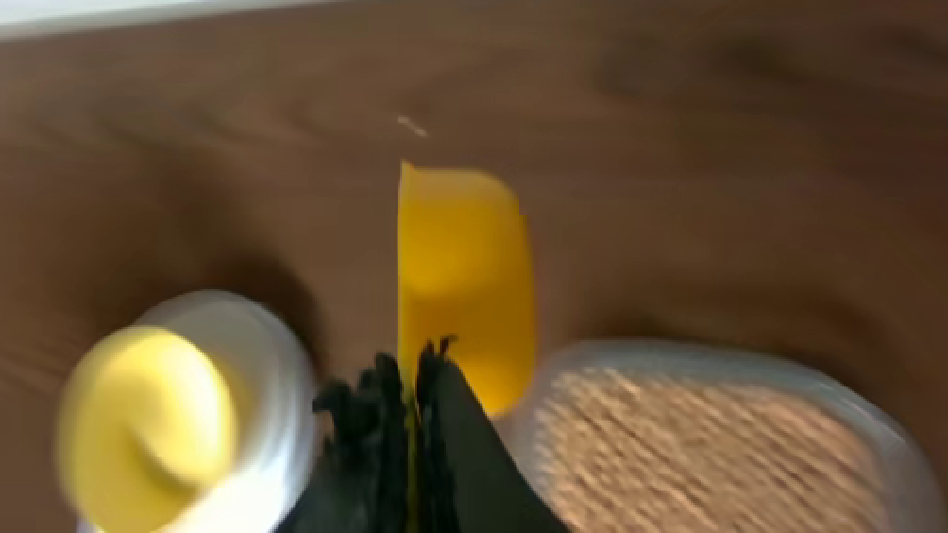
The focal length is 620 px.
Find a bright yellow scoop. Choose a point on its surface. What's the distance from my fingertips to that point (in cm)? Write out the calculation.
Where the fingertips would meet: pixel (391, 415), depth: about 9.5 cm
Bright yellow scoop: pixel (144, 447), depth: about 40.6 cm
Forward = object depth - fingertip depth = 40.6 - 9.5 = 31.1 cm
Right of the fingertips: about -16.5 cm
Down from the fingertips: about 13.7 cm
Total distance = sqrt(forward^2 + right^2 + down^2) = sqrt(31.1^2 + (-16.5)^2 + 13.7^2) = 37.8 cm
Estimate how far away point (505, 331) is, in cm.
11.0
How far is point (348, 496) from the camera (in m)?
0.063
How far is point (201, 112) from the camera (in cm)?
52.4
